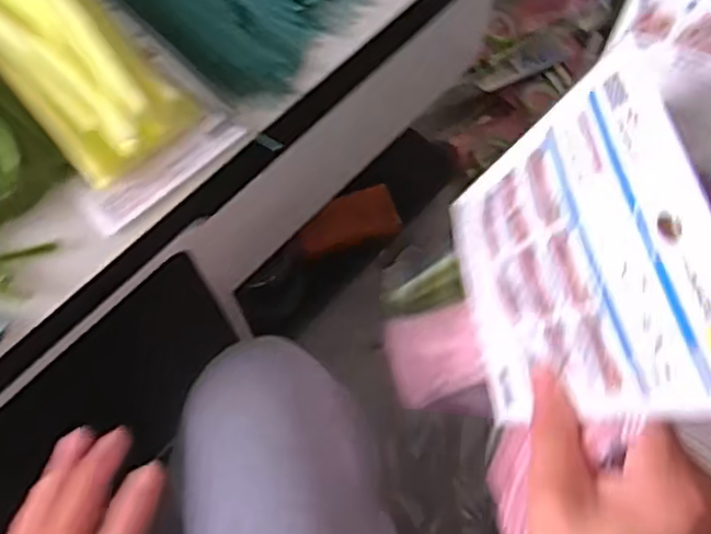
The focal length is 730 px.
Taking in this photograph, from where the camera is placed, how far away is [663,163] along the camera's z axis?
21.2cm

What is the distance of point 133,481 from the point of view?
0.327 m

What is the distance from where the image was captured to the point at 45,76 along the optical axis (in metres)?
0.459

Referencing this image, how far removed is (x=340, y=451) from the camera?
0.500 meters

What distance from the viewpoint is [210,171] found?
0.471m

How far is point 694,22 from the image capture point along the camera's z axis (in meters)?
0.264

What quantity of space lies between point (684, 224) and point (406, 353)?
32.5 centimetres

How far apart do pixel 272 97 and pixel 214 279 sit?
218 mm

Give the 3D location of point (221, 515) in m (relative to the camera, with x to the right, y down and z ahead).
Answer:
(-0.087, 0.158, 0.483)

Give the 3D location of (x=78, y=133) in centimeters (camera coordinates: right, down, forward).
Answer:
(-17.5, -8.5, 45.0)

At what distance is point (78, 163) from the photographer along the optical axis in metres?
0.440

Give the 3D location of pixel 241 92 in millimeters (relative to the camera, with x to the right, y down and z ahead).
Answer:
(-77, -119, 483)

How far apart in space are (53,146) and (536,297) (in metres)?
0.312

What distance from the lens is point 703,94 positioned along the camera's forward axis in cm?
25.5

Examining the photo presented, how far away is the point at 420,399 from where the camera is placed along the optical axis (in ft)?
1.705
